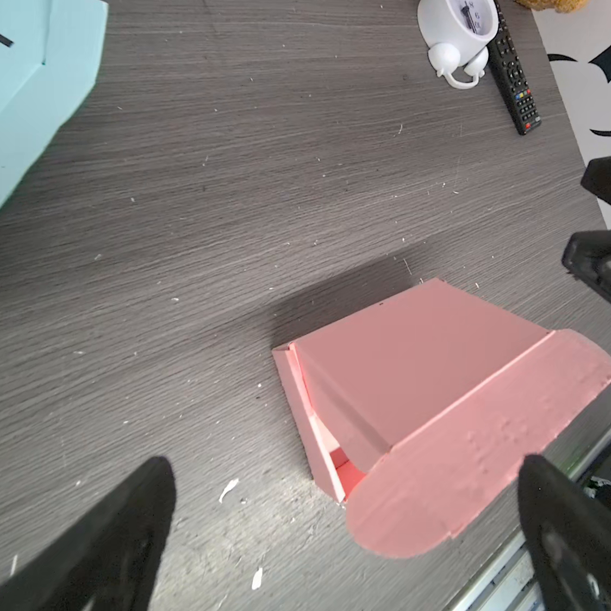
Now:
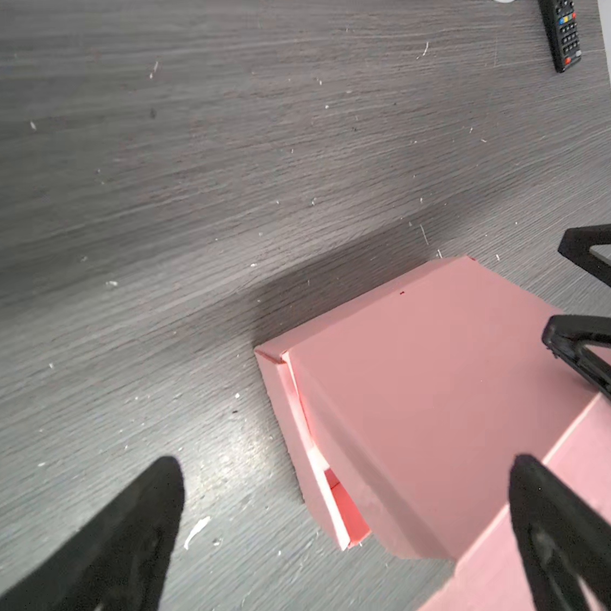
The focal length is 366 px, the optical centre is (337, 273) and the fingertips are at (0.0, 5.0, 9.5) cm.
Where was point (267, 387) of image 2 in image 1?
[282, 380]
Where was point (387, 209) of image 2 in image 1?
[375, 247]
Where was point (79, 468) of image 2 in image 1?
[149, 428]
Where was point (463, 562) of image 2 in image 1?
[398, 446]
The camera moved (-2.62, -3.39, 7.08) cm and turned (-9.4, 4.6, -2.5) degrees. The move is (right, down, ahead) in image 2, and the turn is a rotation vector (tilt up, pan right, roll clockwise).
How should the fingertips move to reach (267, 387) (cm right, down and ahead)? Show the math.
Match in image 1: (282, 380)
Lens distortion: small
Without the rotation = (282, 380) rotated by (9.4, -4.6, 2.5) degrees = (251, 315)
Parallax in y = 315 − 387 = -72 px
Pixels from centre = 315 − 273 = 42 px
Depth = (focal length × move down − pixels from centre × move ahead) ÷ parallax = (366 × (-3.39) − 42 × 7.08) ÷ (-72) = (-1240.74 − 297.36) ÷ (-72) = -1538.1 ÷ (-72) = 21.4 cm
Right of the camera ≈ -4.1 cm
Down from the camera ≈ 6.3 cm
From the fingertips = (right, down, depth) − fingertips = (-4.1, 6.3, 21.4) − (0.0, 5.0, 9.5) = (-4.1, 1.3, 11.9) cm
Between the fingers? no
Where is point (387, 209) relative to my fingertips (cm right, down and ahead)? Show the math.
Match in image 1: (375, 247)
Lens distortion: small
Without the rotation = (375, 247) rotated by (9.4, -4.6, 2.5) degrees = (348, 187)
Parallax in x = 348 − 387 = -39 px
Pixels from centre = 348 − 337 = 11 px
Depth = (focal length × move right − pixels from centre × move ahead) ÷ parallax = (366 × (-2.62) − 11 × 7.08) ÷ (-39) = (-958.92 − 77.88) ÷ (-39) = -1036.8 ÷ (-39) = 26.6 cm
Right of the camera ≈ 3.6 cm
Down from the camera ≈ -4.4 cm
From the fingertips = (right, down, depth) − fingertips = (3.6, -4.4, 26.6) − (0.0, 5.0, 9.5) = (3.6, -9.4, 17.1) cm
Between the fingers? no
